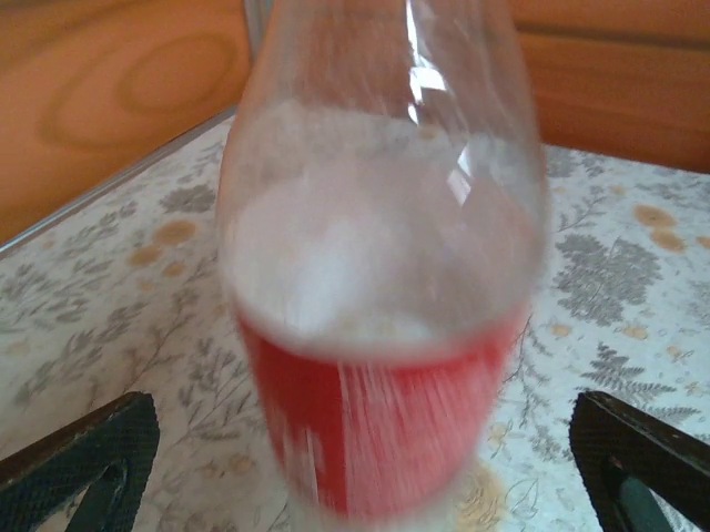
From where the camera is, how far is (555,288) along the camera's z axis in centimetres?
36.6

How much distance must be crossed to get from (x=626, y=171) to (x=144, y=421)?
579 mm

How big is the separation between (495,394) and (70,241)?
0.407m

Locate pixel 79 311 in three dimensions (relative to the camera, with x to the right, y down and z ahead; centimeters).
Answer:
(-22.4, 3.8, 34.8)

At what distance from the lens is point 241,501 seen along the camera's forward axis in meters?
0.241

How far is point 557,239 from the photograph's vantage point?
41.6 cm

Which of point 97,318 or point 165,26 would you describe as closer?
point 97,318

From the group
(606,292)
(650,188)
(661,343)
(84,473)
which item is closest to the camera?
(84,473)

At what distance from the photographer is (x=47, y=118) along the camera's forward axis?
1.482 ft

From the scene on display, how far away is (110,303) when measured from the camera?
355 millimetres

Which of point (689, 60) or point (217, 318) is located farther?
point (689, 60)

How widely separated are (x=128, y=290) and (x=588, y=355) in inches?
14.55

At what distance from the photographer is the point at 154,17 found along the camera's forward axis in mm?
532

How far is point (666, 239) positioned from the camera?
415 millimetres

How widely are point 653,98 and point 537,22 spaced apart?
6.73 inches

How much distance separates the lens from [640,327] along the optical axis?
334 millimetres

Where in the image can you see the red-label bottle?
[376, 377]

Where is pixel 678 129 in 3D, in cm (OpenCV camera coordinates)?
(40.4, -17.1, 53.6)
